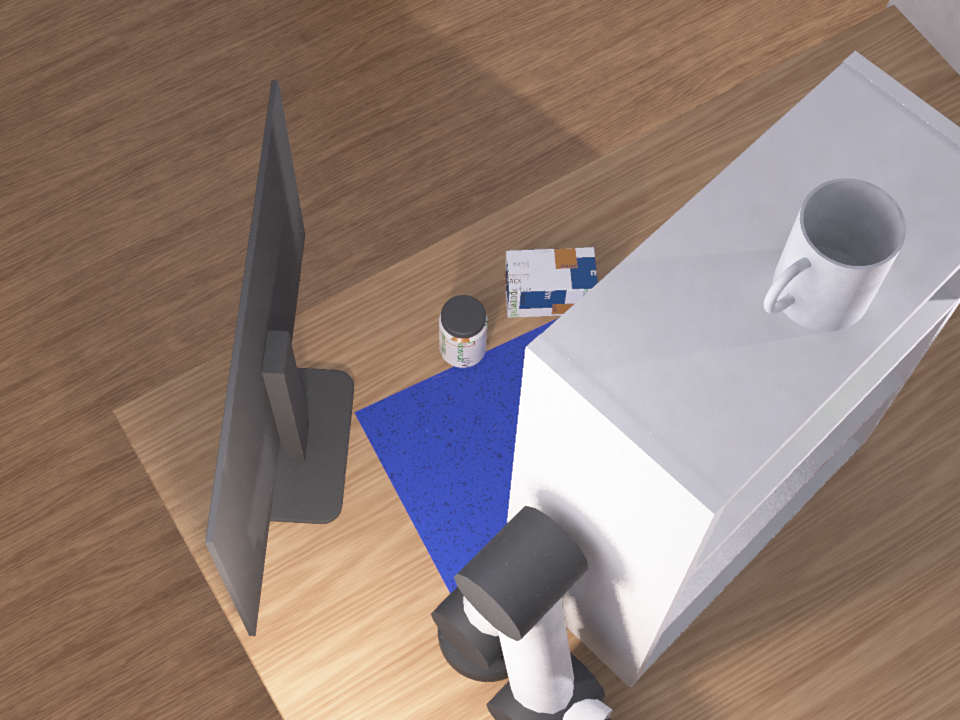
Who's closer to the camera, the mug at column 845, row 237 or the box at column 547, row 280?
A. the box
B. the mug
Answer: B
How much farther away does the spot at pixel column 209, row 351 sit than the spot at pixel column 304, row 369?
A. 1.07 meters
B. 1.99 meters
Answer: A
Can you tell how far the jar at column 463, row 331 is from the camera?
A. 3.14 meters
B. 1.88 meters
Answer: B
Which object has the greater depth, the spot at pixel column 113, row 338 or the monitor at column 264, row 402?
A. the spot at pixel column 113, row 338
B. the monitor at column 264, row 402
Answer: A
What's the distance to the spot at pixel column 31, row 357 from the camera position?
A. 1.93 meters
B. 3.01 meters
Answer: B
